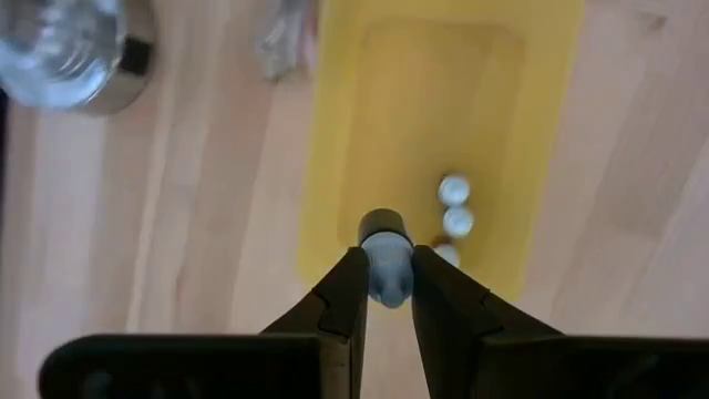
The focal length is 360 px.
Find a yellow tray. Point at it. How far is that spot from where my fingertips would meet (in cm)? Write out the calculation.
Where the fingertips would meet: pixel (391, 265), depth ≈ 11.0 cm
Yellow tray: pixel (444, 71), depth ≈ 23.7 cm
Forward = object depth - fingertip depth = 23.7 - 11.0 = 12.7 cm
Right of the fingertips ≈ 4.7 cm
Down from the fingertips ≈ -10.6 cm
Straight-line distance = √(forward² + right² + down²) = √(12.7² + 4.7² + (-10.6)²) = 17.2 cm
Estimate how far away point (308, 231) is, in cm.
27.0
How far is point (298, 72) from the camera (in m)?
0.255
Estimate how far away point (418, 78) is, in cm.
24.0
